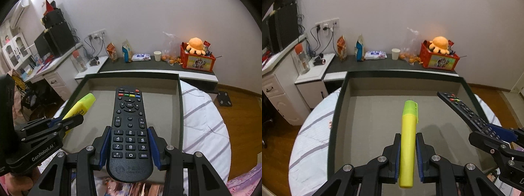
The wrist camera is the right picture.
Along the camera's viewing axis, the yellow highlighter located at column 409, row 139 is 10.5 centimeters out.
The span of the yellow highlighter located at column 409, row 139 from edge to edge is 1.4 centimeters.
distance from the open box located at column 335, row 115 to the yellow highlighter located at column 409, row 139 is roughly 12.0 centimeters
